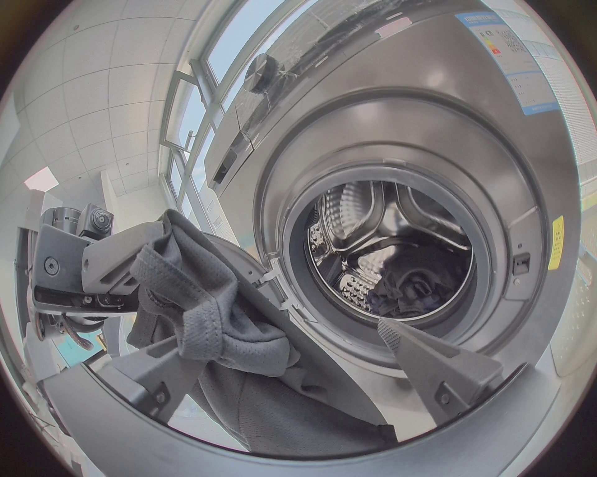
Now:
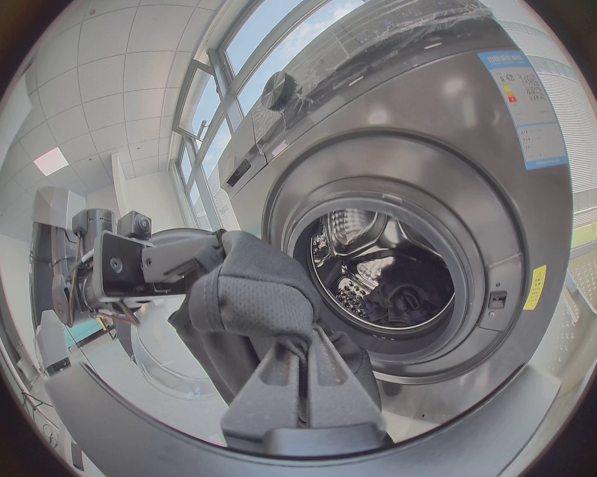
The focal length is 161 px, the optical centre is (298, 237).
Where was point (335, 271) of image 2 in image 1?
[335, 268]
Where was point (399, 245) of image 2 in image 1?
[399, 232]
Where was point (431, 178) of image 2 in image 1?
[432, 134]
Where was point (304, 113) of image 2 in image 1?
[289, 88]
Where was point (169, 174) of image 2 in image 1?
[159, 188]
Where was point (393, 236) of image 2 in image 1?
[392, 224]
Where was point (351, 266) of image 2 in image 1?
[351, 261]
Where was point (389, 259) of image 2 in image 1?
[391, 249]
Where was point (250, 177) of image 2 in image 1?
[236, 168]
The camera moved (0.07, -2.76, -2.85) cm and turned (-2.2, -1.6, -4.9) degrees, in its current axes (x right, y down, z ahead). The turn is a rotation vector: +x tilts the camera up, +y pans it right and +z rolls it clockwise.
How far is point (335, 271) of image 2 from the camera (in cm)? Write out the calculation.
In image 1: (335, 268)
Lens distortion: small
Without the rotation = (335, 268) rotated by (2.2, 1.6, 4.9) degrees = (337, 265)
Shift in y = 265 - 271 = -6 px, too small to triangulate
Depth by eye ≈ 55.5 cm
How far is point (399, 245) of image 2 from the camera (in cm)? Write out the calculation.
In image 1: (399, 232)
Lens distortion: too large to triangulate
Depth by eye ≈ 43.0 cm
